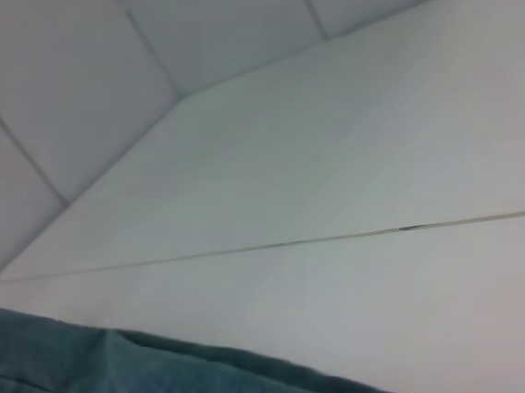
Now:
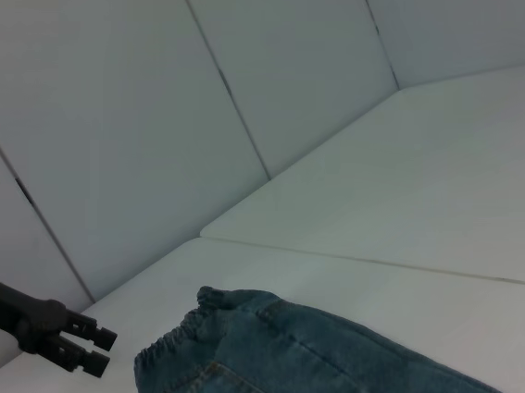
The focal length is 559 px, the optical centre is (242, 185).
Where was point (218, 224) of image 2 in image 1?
[17, 264]
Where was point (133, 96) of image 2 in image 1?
out of view
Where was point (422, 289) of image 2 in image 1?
[203, 275]
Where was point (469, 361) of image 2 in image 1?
[239, 327]
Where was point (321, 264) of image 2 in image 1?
[117, 276]
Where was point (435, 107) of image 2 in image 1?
[213, 110]
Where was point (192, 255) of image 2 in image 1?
out of view
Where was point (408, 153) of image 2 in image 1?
[192, 155]
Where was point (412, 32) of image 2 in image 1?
[180, 44]
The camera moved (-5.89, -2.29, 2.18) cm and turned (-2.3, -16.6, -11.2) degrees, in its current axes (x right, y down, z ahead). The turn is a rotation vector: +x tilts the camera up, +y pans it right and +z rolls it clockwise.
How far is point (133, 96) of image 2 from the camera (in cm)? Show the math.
Same point in image 1: out of view, so can't triangulate
Depth ≈ 85.9 cm
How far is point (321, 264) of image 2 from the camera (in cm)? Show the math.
Same point in image 1: (117, 276)
Lens distortion: small
Without the rotation = (117, 276) rotated by (2.3, 16.6, 11.2) degrees = (268, 241)
Parallax in x = 268 − 321 = -53 px
Pixels from centre = 268 − 242 = 26 px
Depth = (focal length × move right − pixels from centre × move ahead) / parallax = (559 × (-5.89) − 26 × 2.18) / (-53) = (-3292.51 − 56.68) / (-53) = -3349.19 / (-53) = 63.2 cm
